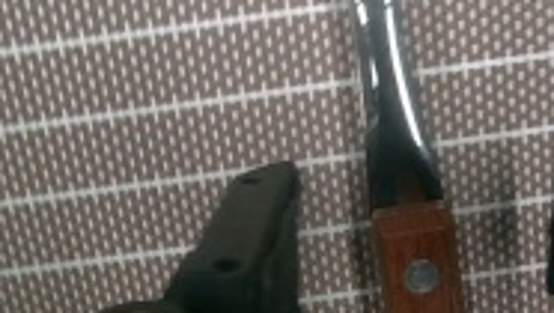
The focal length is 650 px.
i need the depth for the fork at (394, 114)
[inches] 4.3 in
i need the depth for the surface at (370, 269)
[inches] 4.6 in
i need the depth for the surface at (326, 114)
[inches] 4.4 in
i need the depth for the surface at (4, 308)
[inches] 5.0 in
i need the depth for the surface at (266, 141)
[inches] 4.5 in
